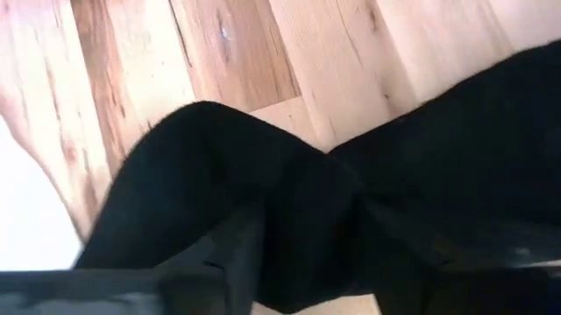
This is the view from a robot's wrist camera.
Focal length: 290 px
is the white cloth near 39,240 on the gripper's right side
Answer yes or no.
no
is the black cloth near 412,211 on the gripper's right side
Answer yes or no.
yes
